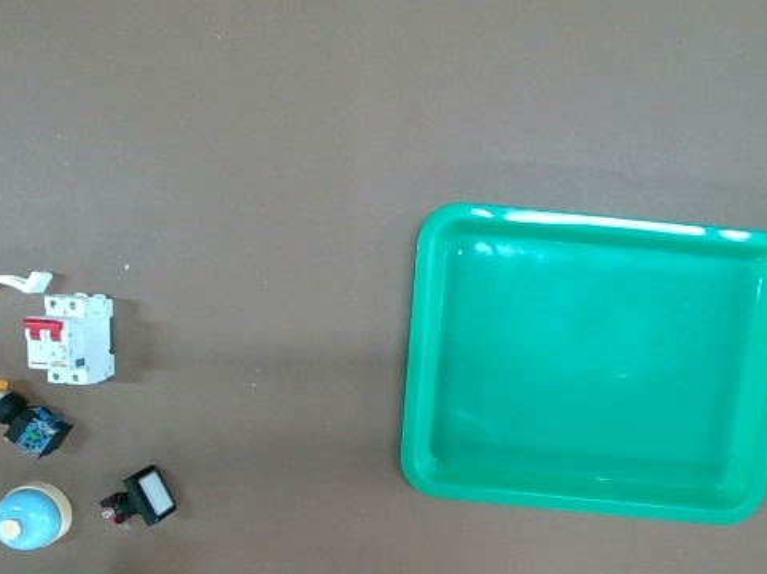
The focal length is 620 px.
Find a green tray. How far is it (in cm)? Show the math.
Location: (599, 364)
Endpoints: (586, 511), (614, 219)
Span in pixels = sqrt((614 - 586)**2 + (511 - 219)**2) = 293 px
Actual span ~ 26.2 cm
Distance from the camera = focal length * actual span / span in pixels = 620 * 26.2 / 293 = 55.4 cm
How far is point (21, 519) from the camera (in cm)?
57.6
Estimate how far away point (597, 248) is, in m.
0.551
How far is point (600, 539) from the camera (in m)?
0.594
